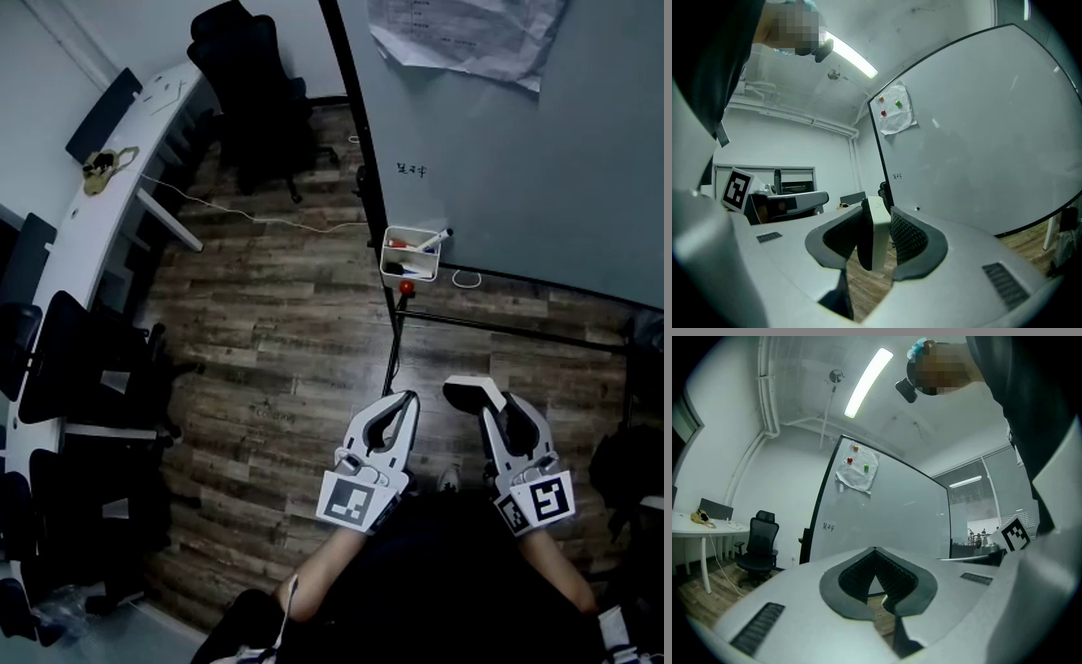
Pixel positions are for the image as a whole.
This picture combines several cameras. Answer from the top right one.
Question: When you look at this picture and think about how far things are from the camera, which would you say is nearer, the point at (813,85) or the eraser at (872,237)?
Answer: the eraser at (872,237)

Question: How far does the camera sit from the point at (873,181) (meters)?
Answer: 2.594 meters

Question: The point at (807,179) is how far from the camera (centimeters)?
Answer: 189.9 centimeters

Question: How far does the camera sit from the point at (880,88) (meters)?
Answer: 2.161 meters

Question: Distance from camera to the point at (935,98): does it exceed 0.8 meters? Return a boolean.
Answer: false

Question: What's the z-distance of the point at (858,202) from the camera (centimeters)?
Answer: 240.6 centimeters

